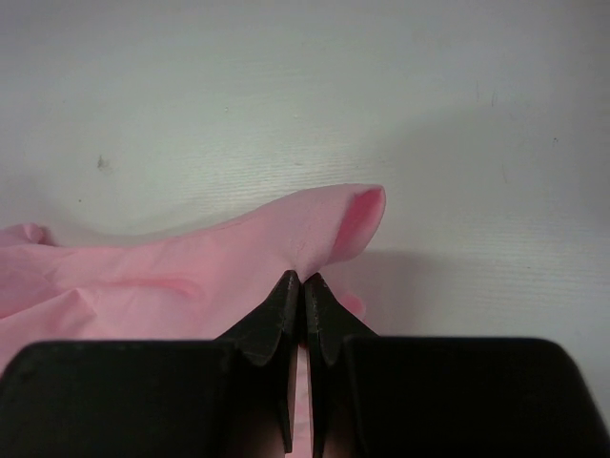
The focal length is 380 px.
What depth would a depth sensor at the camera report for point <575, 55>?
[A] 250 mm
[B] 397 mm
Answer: [A] 250 mm
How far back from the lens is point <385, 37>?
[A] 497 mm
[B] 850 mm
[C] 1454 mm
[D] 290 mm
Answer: [D] 290 mm
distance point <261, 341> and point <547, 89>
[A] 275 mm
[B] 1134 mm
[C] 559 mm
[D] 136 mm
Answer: [A] 275 mm
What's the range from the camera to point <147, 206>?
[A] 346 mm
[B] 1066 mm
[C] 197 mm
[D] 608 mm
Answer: [A] 346 mm
